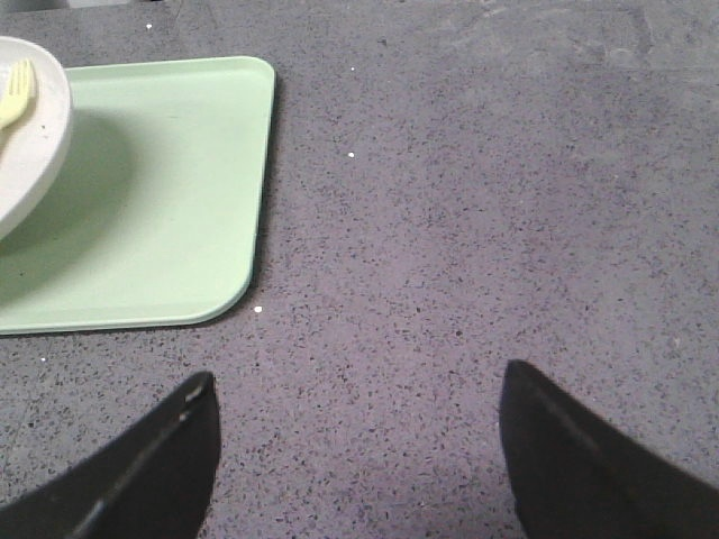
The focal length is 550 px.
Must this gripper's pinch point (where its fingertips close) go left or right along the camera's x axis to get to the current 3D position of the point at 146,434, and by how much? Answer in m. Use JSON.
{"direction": "left", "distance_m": 0.036}

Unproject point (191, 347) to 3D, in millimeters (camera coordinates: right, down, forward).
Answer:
(-94, 52, 316)

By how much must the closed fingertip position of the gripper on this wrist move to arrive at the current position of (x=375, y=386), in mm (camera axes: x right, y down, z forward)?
(7, 37, 176)

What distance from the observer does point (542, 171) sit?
1.257ft

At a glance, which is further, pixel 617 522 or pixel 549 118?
pixel 549 118

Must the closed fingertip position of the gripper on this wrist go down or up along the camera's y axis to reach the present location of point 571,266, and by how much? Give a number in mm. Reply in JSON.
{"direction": "up", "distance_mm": 26}

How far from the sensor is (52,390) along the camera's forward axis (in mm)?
306

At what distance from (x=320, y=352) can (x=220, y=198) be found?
0.143 m

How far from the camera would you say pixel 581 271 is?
32.9cm

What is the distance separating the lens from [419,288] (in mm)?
330

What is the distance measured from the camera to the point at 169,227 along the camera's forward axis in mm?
372

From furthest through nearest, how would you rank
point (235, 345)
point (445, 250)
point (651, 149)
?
1. point (651, 149)
2. point (445, 250)
3. point (235, 345)

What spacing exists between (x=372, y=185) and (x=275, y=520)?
0.724 ft

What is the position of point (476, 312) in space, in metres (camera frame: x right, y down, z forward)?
(0.069, 0.032, 0.317)

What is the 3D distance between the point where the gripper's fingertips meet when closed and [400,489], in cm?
16.4

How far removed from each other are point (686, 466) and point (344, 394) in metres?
0.164

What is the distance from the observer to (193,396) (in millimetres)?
99

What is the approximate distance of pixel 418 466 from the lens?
10.48 inches

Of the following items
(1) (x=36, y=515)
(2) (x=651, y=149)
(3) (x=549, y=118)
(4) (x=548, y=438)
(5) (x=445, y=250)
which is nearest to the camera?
(1) (x=36, y=515)

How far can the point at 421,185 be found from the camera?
38.3 centimetres

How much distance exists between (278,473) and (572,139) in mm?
301

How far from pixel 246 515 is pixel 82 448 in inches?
3.73

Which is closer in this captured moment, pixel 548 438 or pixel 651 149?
pixel 548 438

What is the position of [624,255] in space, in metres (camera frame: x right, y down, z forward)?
(0.160, -0.001, 0.333)

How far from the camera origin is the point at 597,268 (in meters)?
0.329

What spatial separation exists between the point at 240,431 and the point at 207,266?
0.112 m

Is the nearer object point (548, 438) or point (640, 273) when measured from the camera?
point (548, 438)
